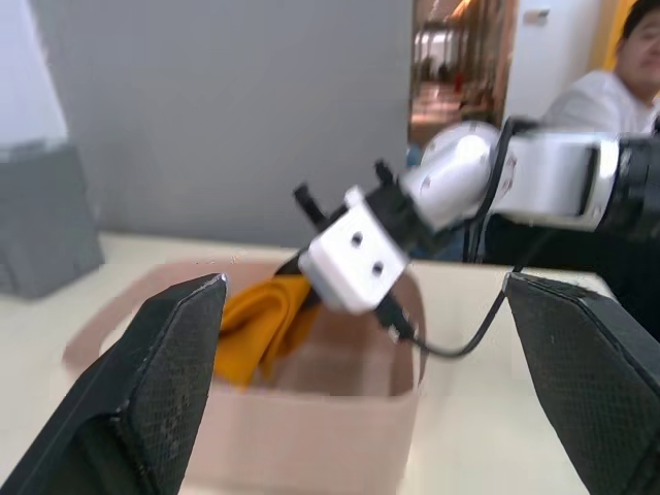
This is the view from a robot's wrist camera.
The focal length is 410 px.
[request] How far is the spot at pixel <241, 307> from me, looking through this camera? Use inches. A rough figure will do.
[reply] 10 inches
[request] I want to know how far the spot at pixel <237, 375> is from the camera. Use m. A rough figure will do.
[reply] 0.26 meters
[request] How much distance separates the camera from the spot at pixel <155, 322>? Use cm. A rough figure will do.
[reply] 7 centimeters
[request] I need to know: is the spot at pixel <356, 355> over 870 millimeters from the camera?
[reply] No
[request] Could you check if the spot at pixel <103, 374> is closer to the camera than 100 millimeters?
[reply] Yes
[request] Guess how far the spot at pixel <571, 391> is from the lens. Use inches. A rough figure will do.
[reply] 3 inches
